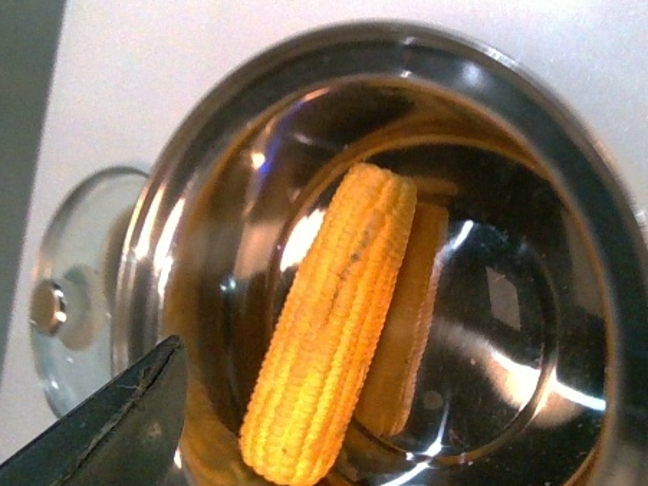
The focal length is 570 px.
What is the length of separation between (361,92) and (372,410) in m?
0.170

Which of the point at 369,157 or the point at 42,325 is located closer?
the point at 369,157

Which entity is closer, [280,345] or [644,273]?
[644,273]

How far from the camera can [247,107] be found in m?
0.257

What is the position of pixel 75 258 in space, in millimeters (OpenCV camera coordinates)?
(-208, 12, 500)

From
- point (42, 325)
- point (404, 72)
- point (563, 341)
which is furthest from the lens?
point (42, 325)

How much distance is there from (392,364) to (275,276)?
81 mm

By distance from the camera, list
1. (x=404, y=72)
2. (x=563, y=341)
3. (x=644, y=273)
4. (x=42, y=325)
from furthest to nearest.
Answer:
(x=42, y=325)
(x=563, y=341)
(x=404, y=72)
(x=644, y=273)

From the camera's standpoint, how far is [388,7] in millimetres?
360

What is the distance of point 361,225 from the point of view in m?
0.268

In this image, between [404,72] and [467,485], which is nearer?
[404,72]

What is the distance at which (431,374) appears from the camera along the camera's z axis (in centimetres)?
29.9

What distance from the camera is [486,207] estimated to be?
0.281 metres

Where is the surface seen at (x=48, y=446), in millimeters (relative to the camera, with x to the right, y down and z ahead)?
(-35, 26, 76)

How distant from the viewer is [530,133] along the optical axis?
0.177 meters

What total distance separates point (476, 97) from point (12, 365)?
0.542m

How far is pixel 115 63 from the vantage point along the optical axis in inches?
20.18

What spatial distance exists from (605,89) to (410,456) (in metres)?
0.218

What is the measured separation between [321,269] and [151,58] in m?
0.306

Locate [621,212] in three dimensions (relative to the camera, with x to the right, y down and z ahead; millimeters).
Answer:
(87, -9, 160)

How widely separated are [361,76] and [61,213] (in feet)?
1.286

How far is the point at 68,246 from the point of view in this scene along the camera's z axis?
0.510 meters

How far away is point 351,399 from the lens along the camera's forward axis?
27.8 centimetres
